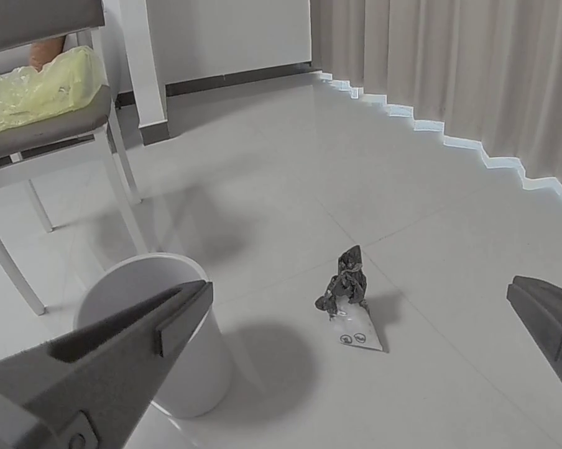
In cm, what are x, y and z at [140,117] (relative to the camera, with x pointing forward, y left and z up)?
(146.2, 68.3, 46.7)

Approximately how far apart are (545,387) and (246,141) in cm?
136.7

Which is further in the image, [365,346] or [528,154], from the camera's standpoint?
[528,154]

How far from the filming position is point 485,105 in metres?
1.040

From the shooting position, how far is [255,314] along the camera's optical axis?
768mm

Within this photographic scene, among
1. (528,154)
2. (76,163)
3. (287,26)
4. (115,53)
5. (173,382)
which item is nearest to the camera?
(173,382)

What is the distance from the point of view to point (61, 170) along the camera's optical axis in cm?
140.4

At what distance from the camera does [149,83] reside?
4.525 ft

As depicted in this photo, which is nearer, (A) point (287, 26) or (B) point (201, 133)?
(B) point (201, 133)

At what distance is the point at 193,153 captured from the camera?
1425 mm

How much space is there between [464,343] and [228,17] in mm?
2196

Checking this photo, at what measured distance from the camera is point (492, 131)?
102.3cm

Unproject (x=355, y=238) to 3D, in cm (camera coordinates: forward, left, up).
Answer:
(90.9, -20.6, -4.3)

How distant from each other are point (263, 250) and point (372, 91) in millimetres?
1245

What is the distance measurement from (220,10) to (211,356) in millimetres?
2083

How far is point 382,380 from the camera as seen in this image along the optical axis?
0.602 meters

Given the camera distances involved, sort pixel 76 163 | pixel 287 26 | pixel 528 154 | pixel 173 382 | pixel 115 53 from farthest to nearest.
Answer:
pixel 287 26 > pixel 115 53 > pixel 76 163 > pixel 528 154 > pixel 173 382

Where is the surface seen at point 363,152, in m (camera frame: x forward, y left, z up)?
(1.278, -0.334, 0.288)

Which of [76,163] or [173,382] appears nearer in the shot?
[173,382]

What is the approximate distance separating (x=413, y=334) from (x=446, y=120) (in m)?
0.976

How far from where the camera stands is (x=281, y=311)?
0.765 m

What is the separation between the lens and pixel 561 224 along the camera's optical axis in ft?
2.534

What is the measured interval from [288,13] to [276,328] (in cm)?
211.9
